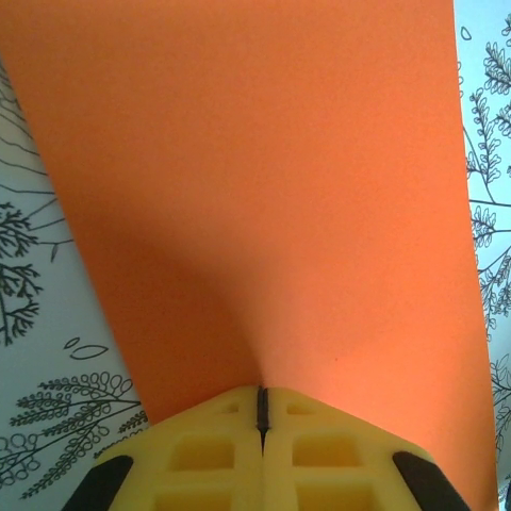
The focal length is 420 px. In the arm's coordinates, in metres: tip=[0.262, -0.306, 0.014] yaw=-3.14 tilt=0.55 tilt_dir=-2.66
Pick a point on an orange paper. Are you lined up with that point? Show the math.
Orange paper: at (229, 298)
Where the gripper would land: (259, 406)
Error right in the image ≈ -0.007 m
Error up in the image ≈ 0.027 m
Image right, in the arm's axes = (cos(yaw), sin(yaw)) = (cos(-3.14), sin(-3.14)) = (-1.000, -0.002)
Image up, in the arm's axes = (-sin(yaw), cos(yaw)) = (0.002, -1.000)
Move = error right × image right + error up × image up = -0.007 × (-1.000, -0.002) + 0.027 × (0.002, -1.000) = (0.007, -0.027) m
Target = tip + move = (0.262, -0.306) + (0.007, -0.027) = (0.269, -0.333) m
Length of the move = √(0.007² + (-0.027)²) = 0.028 m
Lined up (within 0.02 m)? 0.028 ≥ 0.02, so no
